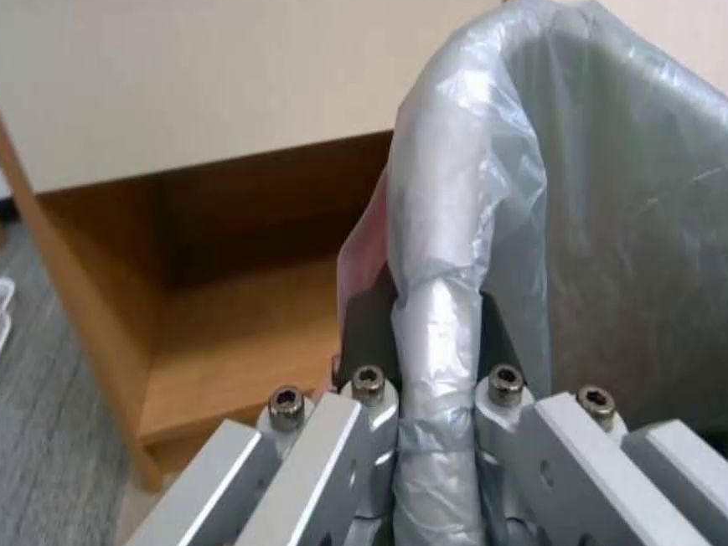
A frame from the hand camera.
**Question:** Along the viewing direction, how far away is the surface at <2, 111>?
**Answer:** The surface at <2, 111> sits about 0.264 metres away.

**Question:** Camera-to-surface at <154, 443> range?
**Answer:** I'd estimate 0.429 metres.

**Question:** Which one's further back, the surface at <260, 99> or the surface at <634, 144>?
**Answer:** It's the surface at <260, 99>.

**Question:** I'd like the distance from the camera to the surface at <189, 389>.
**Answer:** I'd say 0.455 metres.

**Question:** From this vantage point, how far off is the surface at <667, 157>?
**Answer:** Somewhere near 0.130 metres.

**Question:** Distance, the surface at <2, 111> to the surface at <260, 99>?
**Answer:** They're about 0.160 metres apart.

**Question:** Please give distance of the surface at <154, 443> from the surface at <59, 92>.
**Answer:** It's about 0.275 metres.

